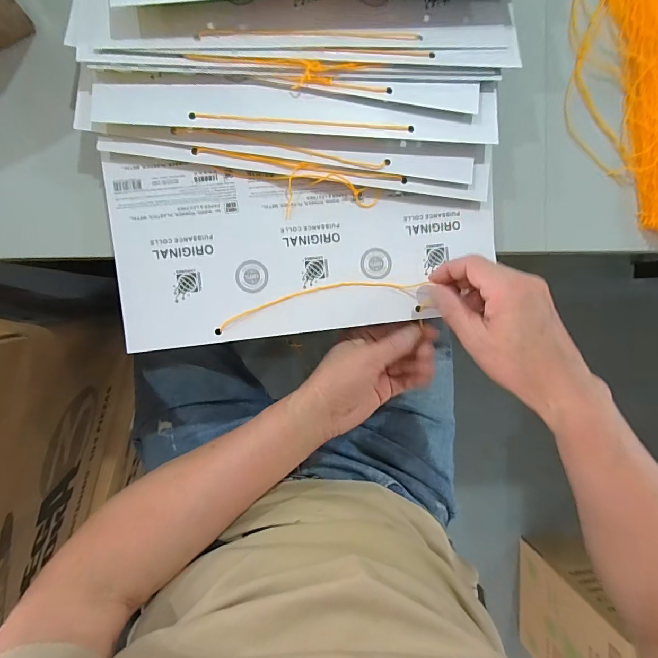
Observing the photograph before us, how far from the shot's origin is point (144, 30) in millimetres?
289

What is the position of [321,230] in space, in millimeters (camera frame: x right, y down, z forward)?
(-8, -88, 345)

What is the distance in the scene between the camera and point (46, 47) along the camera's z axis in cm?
31.6

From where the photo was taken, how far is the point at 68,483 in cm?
57.7

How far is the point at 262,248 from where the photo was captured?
0.338m

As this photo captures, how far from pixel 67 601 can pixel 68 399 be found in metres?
0.303

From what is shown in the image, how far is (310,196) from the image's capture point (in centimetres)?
34.1

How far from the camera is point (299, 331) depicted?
0.352m

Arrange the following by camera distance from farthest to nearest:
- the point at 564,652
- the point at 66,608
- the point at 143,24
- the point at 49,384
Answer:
the point at 564,652
the point at 49,384
the point at 143,24
the point at 66,608

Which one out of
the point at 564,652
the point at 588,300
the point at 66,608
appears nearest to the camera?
the point at 66,608

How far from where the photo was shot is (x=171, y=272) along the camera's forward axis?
32.8 centimetres

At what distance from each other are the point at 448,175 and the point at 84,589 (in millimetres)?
422

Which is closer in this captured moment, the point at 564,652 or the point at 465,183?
the point at 465,183

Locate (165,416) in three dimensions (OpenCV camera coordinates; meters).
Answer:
(-0.199, 0.103, 0.468)

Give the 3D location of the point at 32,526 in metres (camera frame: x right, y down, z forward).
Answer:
(-0.379, 0.250, 0.491)

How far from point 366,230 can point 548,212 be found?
192 millimetres

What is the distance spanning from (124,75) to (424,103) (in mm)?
242

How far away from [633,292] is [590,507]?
1.252 metres

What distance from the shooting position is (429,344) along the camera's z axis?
1.186 feet

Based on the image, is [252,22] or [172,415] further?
[172,415]

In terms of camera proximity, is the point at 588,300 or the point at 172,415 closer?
the point at 172,415

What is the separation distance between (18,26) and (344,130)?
0.891 ft

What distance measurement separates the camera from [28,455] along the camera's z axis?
43.1 centimetres
